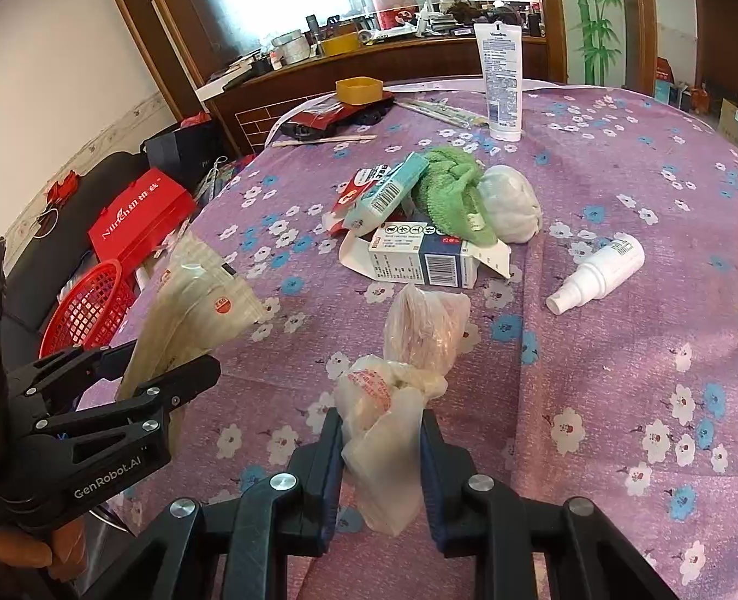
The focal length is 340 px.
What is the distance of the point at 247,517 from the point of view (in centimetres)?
6.0

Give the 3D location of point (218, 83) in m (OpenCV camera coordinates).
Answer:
(-0.530, -0.782, 0.920)

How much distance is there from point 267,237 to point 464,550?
0.347m

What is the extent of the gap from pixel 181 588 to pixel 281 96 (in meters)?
1.184

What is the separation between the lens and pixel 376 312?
0.810 feet

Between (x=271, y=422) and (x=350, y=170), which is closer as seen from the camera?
(x=271, y=422)

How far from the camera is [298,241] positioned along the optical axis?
0.333 meters

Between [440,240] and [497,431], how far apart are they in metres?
0.132

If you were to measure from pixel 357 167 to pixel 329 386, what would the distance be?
11.52 inches

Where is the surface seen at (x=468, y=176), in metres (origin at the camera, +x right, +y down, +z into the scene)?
(0.071, -0.091, 0.225)

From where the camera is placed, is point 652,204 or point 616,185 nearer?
point 652,204

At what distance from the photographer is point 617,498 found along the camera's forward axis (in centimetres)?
12.1

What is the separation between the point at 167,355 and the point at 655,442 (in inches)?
11.23

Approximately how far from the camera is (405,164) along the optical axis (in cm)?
25.1

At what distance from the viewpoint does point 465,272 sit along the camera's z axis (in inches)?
8.95

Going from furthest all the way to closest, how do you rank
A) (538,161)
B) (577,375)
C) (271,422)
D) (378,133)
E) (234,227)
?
(378,133) → (234,227) → (538,161) → (271,422) → (577,375)

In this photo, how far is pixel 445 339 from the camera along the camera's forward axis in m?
0.132

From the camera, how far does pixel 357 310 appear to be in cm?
25.3

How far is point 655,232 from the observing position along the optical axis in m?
0.224

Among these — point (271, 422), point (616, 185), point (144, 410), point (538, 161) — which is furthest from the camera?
point (538, 161)

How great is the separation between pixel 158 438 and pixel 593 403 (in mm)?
224

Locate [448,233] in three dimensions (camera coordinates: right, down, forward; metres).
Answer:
(0.055, -0.047, 0.226)

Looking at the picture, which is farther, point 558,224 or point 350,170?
point 350,170
